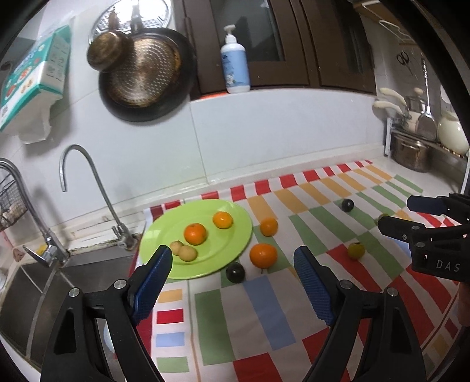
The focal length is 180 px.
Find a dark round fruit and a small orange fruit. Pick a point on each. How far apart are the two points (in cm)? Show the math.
Dark round fruit: at (235, 271), depth ≈ 23.0 cm
Small orange fruit: at (194, 232), depth ≈ 30.0 cm
Offset in the image plane ≈ 7.9 cm
Depth offset = 30.0 - 23.0 = 7.0 cm
Total distance = sqrt(offset in the image plane^2 + depth offset^2) = sqrt(7.9^2 + 7.0^2) = 10.6 cm
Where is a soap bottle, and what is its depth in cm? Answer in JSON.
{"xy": [234, 55], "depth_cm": 31.5}
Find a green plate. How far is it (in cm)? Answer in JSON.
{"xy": [222, 246], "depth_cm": 29.9}
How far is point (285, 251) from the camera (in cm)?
26.8
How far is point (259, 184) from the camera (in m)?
0.452
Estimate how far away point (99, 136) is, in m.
0.320
